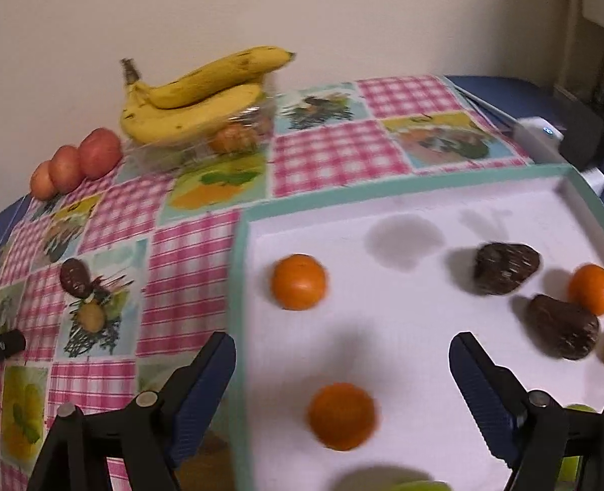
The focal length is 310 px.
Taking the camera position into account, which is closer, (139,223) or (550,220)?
(550,220)

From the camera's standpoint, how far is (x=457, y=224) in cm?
21.2

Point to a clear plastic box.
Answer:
(201, 143)

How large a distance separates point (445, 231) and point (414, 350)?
9.4cm

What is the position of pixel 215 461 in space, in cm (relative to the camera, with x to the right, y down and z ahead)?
(-5.7, 13.0, 15.0)

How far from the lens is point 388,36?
362 mm

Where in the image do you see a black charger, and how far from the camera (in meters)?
[569, 135], 0.193 meters

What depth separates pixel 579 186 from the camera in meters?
0.185

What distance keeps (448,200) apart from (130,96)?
36.5cm

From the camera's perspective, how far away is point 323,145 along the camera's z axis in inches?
12.16

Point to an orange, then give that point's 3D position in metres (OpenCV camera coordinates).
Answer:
(341,416), at (0.017, 0.080, 0.128)

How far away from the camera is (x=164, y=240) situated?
0.267 metres

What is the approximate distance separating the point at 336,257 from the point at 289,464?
14.0 cm

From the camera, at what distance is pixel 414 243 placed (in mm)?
209

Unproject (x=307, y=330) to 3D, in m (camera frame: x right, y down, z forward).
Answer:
(0.003, 0.053, 0.188)

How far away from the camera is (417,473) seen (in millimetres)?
123

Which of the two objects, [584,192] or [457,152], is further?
[457,152]

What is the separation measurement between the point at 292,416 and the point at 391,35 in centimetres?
47.1

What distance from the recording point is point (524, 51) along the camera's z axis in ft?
1.141
